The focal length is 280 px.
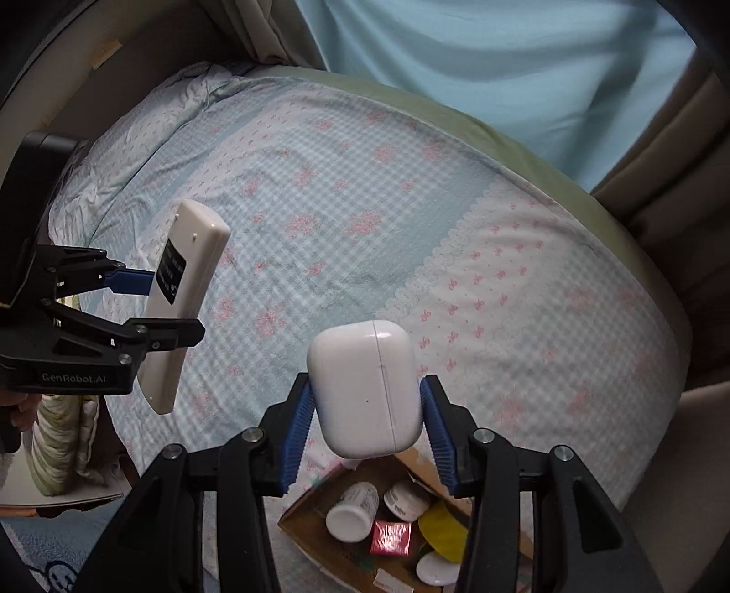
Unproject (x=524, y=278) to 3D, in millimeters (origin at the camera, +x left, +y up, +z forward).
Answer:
(-229, 48, 363)

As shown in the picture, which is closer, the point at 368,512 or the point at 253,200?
the point at 368,512

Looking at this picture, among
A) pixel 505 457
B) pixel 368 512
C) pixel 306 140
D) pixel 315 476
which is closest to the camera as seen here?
pixel 505 457

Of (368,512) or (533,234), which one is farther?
(533,234)

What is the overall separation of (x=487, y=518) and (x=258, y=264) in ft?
1.426

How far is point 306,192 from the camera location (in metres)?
0.431

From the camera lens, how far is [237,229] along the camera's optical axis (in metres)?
0.438

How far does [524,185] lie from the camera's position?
394 mm

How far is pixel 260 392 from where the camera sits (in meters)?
0.365

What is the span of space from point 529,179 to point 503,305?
25.1 centimetres

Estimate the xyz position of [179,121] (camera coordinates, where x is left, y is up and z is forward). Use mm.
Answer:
(590, 594, 573)

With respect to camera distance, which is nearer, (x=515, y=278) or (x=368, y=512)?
(x=368, y=512)

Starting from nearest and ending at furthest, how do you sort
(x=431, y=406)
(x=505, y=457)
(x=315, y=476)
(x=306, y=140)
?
(x=505, y=457) < (x=431, y=406) < (x=315, y=476) < (x=306, y=140)

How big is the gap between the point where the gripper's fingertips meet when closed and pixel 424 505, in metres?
0.239

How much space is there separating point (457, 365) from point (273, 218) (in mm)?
359

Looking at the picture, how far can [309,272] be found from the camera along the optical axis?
1.301ft

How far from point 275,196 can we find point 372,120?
25.0 centimetres

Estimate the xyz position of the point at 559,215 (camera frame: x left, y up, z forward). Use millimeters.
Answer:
(-331, 164, 378)

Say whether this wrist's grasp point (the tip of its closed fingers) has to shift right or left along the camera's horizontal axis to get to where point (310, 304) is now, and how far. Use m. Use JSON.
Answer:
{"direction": "left", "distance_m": 0.080}

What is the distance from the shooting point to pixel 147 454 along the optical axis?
0.351 m

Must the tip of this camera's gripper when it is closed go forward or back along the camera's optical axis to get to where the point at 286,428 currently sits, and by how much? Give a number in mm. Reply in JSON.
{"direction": "back", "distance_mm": 46}

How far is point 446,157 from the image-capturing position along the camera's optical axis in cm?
41.5

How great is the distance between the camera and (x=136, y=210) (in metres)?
0.517

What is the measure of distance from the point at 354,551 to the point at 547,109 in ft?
2.956

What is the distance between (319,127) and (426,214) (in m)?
0.314

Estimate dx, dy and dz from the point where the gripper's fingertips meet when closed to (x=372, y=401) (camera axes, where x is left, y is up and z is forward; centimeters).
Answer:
(-0.1, 0.1, -2.3)

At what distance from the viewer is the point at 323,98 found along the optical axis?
50.7 cm
